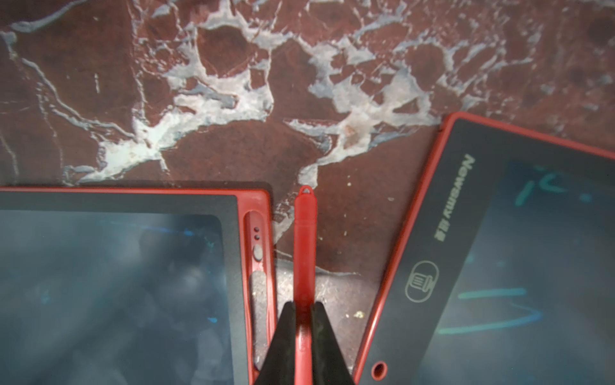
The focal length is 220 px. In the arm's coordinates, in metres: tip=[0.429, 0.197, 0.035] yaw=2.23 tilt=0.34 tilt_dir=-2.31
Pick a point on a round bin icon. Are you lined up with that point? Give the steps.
Round bin icon: pixel (422, 281)
Spot straight below the gripper: (303, 313)
Error right in the picture ≈ 0.056 m
Error up in the picture ≈ 0.009 m
Picture right, in the arm's axes = (cos(yaw), sin(yaw)) = (cos(2.23), sin(2.23)) = (-0.612, 0.790)
Picture up, in the arm's axes = (-sin(yaw), cos(yaw)) = (-0.790, -0.612)
Move = error right × picture right + error up × picture up = 0.056 × (-0.612, 0.790) + 0.009 × (-0.790, -0.612) = (-0.041, 0.039) m
New position = tip + move = (0.429, 0.197) + (-0.041, 0.039) = (0.388, 0.236) m
Length of the move = √((-0.041)² + 0.039²) = 0.057 m
Lined up (within 0.02 m)? 0.057 ≥ 0.02, so no
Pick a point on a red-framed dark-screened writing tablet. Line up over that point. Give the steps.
Red-framed dark-screened writing tablet: pixel (532, 254)
Spot straight below the gripper: (303, 313)
Error right in the picture ≈ 0.103 m
Error up in the picture ≈ 0.023 m
Picture right, in the arm's axes = (cos(yaw), sin(yaw)) = (cos(2.23), sin(2.23)) = (-0.612, 0.790)
Picture up, in the arm's axes = (-sin(yaw), cos(yaw)) = (-0.790, -0.612)
Move = error right × picture right + error up × picture up = 0.103 × (-0.612, 0.790) + 0.023 × (-0.790, -0.612) = (-0.081, 0.067) m
New position = tip + move = (0.429, 0.197) + (-0.081, 0.067) = (0.348, 0.264) m
Length of the move = √((-0.081)² + 0.067²) = 0.105 m
Lined up before the move (within 0.02 m)? 0.105 ≥ 0.02, so no
